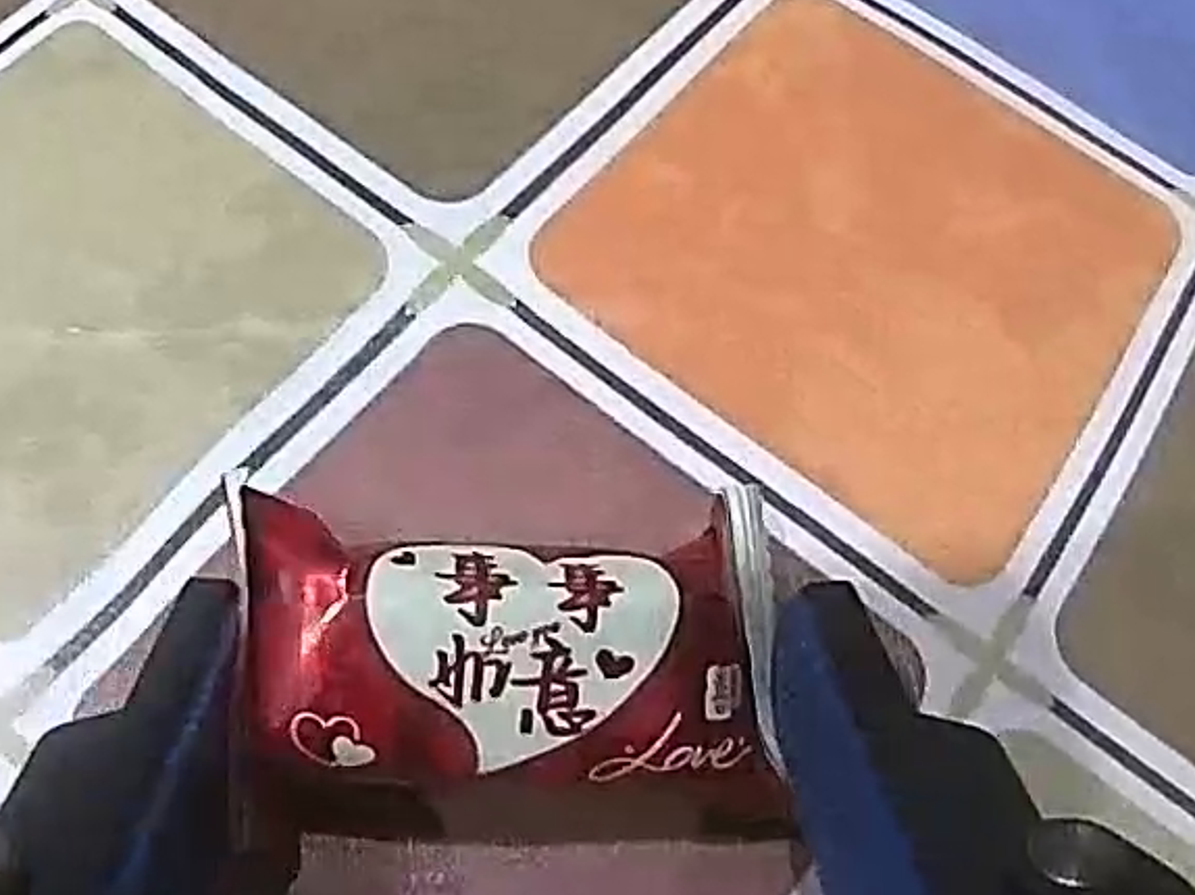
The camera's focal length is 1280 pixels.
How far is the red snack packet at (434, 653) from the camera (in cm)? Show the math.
Physical size ≈ 4.6 cm
Edges: (245, 652), (753, 656)
Size in the image = √((753 - 245)² + (656 - 652)²) = 508 px
Depth = focal length × physical size / size in the image = 1280 × 4.6 / 508 = 11.6 cm
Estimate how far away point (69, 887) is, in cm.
7.4
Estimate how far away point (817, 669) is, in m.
0.102
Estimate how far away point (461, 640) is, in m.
0.108
